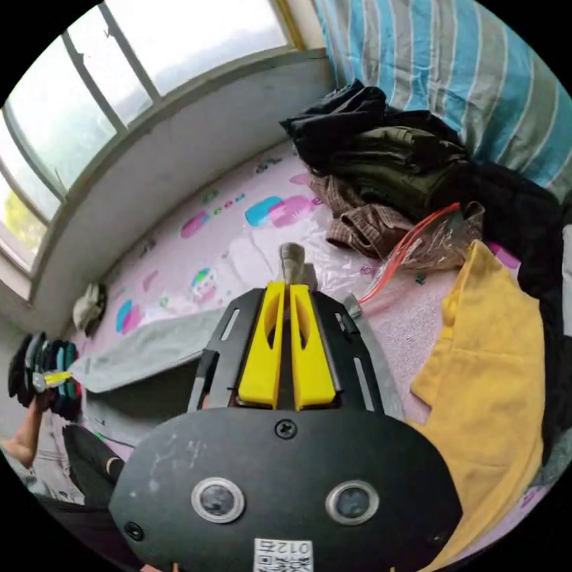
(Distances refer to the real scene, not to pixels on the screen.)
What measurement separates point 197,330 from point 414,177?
0.611m

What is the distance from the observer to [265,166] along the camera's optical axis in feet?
2.502

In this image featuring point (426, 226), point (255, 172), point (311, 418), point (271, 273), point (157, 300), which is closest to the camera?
point (311, 418)

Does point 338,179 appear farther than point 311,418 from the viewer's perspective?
Yes

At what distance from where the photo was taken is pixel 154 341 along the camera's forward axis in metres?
0.489

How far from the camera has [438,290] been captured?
0.303 metres

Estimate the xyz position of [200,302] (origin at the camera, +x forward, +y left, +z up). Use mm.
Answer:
(503, 243, -47)

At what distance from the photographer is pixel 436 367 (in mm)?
233

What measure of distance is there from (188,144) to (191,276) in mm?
684

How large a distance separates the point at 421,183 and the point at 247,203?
564mm

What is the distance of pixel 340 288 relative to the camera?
1.268 feet

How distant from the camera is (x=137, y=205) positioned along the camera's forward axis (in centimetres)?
77.7

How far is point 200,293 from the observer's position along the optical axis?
1.700ft

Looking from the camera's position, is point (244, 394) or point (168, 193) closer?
point (244, 394)

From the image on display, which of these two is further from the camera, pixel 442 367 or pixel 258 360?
pixel 442 367

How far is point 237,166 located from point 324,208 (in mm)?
663

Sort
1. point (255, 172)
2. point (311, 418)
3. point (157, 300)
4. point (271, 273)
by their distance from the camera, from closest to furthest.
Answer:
point (311, 418), point (271, 273), point (157, 300), point (255, 172)

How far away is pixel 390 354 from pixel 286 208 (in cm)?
49.4

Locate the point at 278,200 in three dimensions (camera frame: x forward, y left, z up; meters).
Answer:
(0.599, 0.025, 0.287)

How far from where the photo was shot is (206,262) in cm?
57.1

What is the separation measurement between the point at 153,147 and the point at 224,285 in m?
0.806

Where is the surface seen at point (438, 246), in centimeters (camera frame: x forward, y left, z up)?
(28.7, -29.0, 7.4)

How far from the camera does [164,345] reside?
1.542 feet
